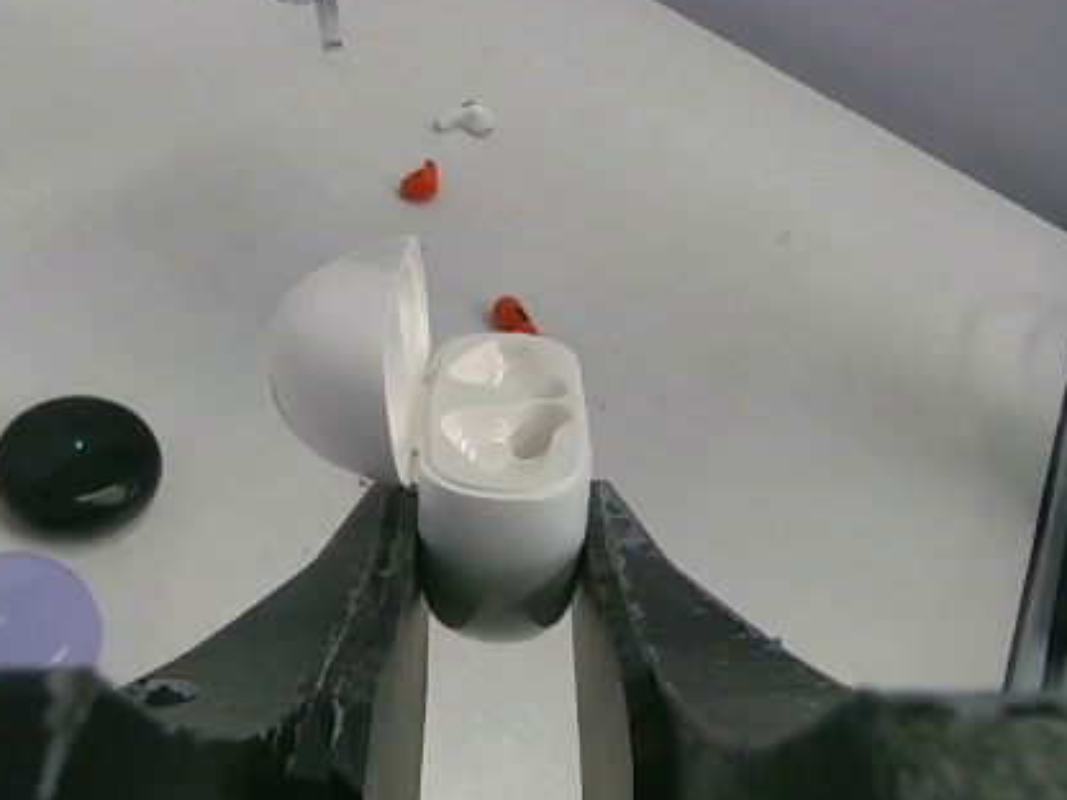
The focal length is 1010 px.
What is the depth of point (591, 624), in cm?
11.1
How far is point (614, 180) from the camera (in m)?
0.540
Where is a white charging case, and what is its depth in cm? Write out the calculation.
Location: (478, 424)
Opposite edges: (331, 262), (573, 571)
Apparent size = sqrt((573 - 331)**2 + (571 - 262)**2) = 392 px
Physical size ~ 4.8 cm
Distance = focal length * physical size / apparent size = 1010 * 4.8 / 392 = 12.4 cm
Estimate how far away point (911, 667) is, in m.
0.369
